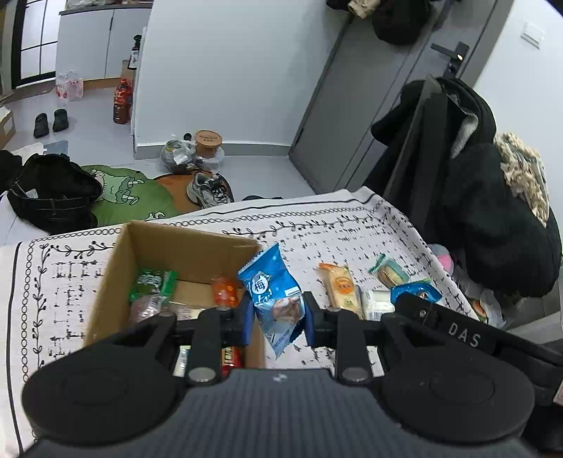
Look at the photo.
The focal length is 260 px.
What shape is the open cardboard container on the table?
Rectangular, with a divider

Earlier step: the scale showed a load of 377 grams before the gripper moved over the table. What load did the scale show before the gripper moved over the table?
The scale showed a load of 377 grams.

What's the distance from my viewpoint to the spot at [130, 197] (millimetres)? Just the number.
962

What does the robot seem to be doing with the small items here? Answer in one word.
Packing

Compare the depth of the spot at [278, 299] and the open cardboard box at [190, 250]; which is closer to the camera?
spot at [278, 299]

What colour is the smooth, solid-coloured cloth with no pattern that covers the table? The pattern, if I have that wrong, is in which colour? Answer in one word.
Black

